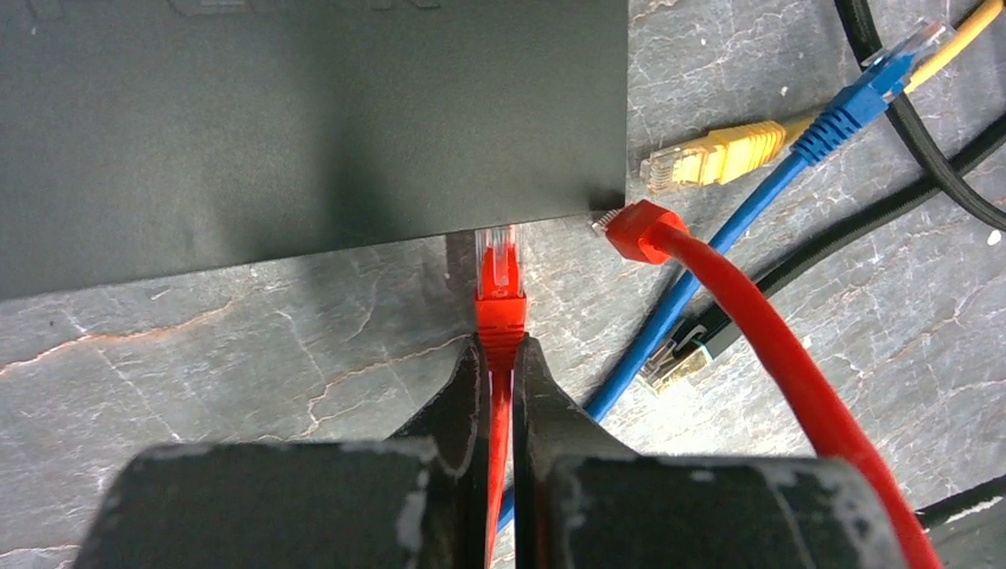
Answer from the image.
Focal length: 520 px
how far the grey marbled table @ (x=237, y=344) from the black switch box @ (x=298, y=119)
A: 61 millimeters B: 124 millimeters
A: 61 millimeters
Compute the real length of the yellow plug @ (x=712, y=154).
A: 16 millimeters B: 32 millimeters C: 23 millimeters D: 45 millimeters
D: 45 millimeters
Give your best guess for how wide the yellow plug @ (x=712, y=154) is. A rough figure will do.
15 millimeters
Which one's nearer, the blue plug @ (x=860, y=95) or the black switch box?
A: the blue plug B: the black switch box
B: the black switch box
